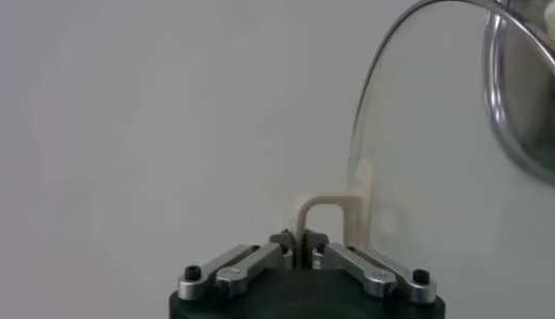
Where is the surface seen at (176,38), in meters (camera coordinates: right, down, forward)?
(-0.141, -0.170, 0.483)

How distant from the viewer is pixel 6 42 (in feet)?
1.704

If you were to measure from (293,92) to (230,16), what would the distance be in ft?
0.447

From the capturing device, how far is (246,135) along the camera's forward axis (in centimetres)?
48.0

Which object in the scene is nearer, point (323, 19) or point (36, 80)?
point (323, 19)

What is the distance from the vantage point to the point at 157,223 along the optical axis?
1.630 feet

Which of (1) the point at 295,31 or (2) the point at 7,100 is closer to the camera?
(1) the point at 295,31

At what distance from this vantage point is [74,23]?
49.8cm

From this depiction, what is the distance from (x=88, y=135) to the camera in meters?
0.507

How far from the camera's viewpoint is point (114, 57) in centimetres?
49.5

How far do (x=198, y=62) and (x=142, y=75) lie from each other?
84mm

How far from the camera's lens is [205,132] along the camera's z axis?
1.597ft

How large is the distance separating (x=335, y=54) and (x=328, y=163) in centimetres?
14.8

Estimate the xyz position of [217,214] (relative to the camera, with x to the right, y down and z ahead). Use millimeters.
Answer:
(-83, 76, 485)

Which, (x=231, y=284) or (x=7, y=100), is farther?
(x=7, y=100)

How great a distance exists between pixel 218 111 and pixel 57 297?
373 mm

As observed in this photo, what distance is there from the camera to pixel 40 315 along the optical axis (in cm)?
53.5
